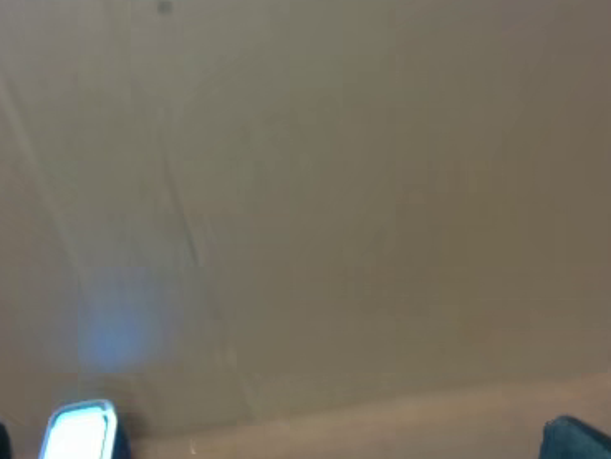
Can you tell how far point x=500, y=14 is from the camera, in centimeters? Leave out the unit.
44
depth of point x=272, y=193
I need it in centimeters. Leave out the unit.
52
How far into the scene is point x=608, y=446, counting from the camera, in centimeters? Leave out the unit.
8
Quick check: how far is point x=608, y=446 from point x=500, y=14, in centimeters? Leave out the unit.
43
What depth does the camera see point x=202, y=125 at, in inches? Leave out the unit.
19
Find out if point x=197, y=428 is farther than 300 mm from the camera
yep
